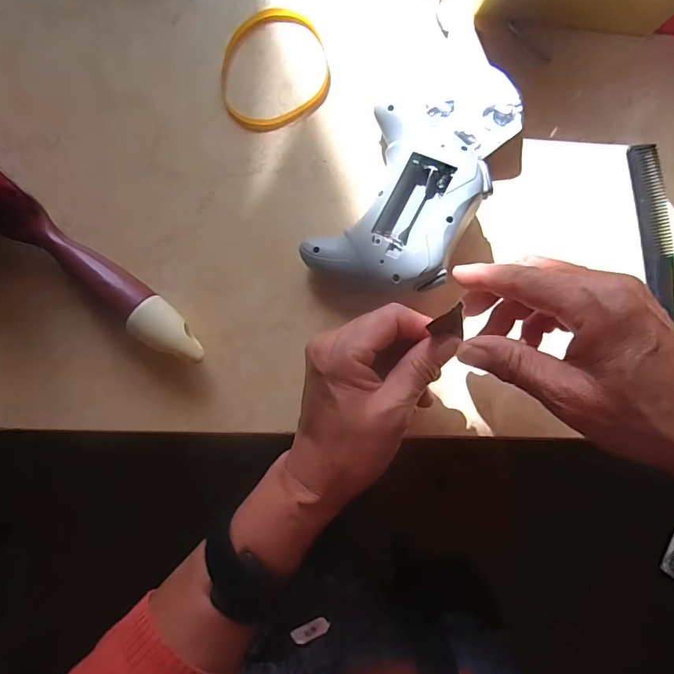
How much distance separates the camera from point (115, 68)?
0.327m

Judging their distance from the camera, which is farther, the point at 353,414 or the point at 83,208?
the point at 83,208

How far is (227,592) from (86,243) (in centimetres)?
24.9

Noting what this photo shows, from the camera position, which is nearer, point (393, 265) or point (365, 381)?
point (365, 381)

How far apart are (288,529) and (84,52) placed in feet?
1.156

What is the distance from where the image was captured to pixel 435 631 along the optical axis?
17.08 inches

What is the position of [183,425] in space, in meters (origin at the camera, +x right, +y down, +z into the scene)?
(-0.111, 0.064, 0.331)

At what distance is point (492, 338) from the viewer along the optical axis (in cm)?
24.3

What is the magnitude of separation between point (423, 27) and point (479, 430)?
30.3cm

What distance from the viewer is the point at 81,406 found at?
33.0cm

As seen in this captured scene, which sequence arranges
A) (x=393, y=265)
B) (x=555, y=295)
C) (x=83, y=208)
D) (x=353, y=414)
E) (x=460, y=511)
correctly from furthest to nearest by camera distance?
(x=460, y=511) > (x=83, y=208) > (x=393, y=265) > (x=353, y=414) > (x=555, y=295)

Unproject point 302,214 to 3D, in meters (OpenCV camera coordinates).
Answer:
(-0.025, -0.090, 0.333)

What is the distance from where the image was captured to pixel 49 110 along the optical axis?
324mm

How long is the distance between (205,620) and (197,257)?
0.232 metres

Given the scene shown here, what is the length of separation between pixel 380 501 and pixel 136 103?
751mm

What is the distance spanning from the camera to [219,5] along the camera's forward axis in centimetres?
32.6

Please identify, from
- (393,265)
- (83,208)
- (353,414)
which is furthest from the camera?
(83,208)

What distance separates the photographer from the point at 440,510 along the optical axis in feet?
2.795

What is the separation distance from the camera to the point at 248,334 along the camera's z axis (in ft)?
1.093

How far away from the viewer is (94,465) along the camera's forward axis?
1059mm

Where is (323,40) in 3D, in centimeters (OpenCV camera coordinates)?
(-1.0, -21.6, 32.9)

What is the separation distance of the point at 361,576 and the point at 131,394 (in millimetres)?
351

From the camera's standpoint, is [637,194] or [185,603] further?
[637,194]
